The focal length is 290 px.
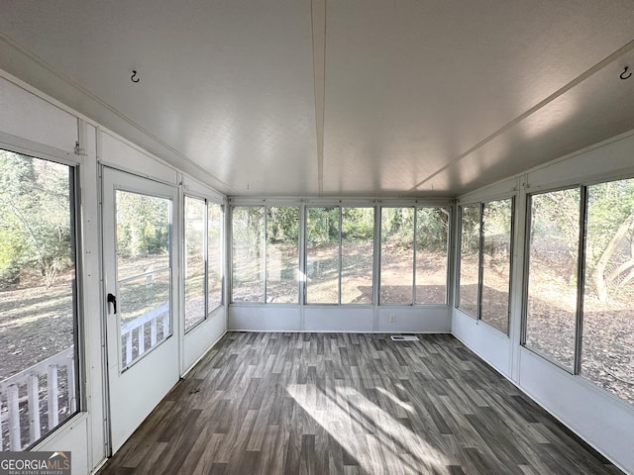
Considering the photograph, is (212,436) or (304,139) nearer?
(304,139)

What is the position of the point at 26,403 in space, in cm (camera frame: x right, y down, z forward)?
(-161, 92, 158)

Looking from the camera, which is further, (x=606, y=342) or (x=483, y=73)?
(x=606, y=342)

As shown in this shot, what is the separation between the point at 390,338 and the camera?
4930mm

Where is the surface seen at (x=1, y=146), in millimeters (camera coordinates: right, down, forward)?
(-1530, -440, 1387)

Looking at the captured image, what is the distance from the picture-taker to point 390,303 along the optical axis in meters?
5.28

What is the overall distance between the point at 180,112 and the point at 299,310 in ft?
13.9

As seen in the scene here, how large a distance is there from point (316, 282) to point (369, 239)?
1.27 meters

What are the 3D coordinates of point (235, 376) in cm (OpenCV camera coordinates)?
(-102, 173, 356)

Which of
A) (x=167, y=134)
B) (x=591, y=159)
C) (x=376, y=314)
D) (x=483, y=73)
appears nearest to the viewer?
(x=483, y=73)

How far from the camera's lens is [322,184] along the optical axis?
396 centimetres

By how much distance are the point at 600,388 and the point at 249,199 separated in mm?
4992

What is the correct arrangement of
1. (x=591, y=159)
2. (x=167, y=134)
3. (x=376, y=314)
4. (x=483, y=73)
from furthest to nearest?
(x=376, y=314)
(x=591, y=159)
(x=167, y=134)
(x=483, y=73)

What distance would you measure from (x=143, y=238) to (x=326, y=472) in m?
2.48

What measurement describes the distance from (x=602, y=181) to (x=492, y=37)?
229cm

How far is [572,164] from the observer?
2.63 meters

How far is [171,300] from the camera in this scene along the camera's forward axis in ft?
10.4

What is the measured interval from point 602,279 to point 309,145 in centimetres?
266

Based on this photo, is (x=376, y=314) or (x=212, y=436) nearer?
(x=212, y=436)

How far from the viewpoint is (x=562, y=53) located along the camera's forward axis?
1026mm

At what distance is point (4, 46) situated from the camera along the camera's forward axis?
1054 millimetres

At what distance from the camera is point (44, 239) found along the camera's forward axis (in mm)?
1662

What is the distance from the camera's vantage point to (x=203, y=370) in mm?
3691
